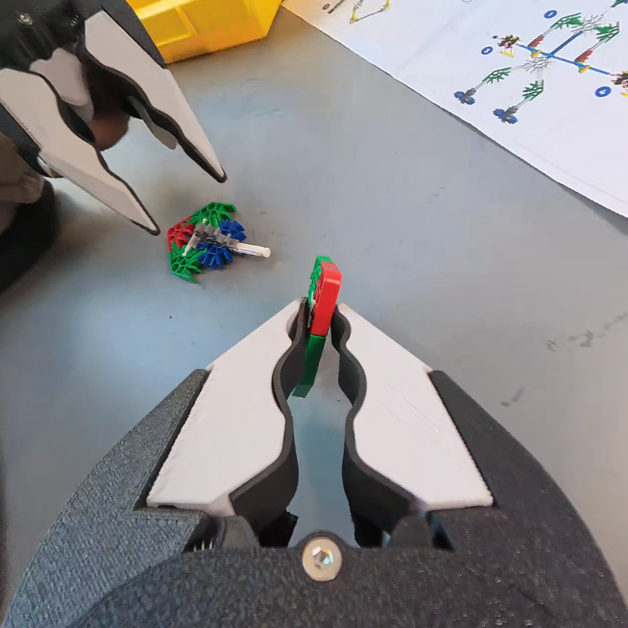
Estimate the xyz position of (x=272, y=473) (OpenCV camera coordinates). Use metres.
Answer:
(-0.008, 0.032, 0.066)

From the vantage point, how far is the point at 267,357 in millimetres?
100

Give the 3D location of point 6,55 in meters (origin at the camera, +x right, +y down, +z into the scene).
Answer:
(-0.159, -0.132, 0.195)

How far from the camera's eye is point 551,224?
0.547 feet

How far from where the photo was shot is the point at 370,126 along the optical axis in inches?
9.54

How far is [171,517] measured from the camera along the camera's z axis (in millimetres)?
59

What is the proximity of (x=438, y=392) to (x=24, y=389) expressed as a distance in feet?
1.06

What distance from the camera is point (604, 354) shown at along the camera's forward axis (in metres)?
0.14

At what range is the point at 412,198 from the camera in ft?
0.67

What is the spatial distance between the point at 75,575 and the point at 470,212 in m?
0.21

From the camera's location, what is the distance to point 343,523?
0.15m

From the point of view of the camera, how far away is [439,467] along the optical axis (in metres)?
0.07

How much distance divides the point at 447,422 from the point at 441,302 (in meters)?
0.10

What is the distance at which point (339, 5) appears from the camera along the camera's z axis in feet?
1.03

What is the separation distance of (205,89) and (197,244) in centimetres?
19.3

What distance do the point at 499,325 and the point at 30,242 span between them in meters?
0.40

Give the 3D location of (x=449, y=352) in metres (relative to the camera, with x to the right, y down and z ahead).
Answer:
(0.066, 0.019, 0.161)
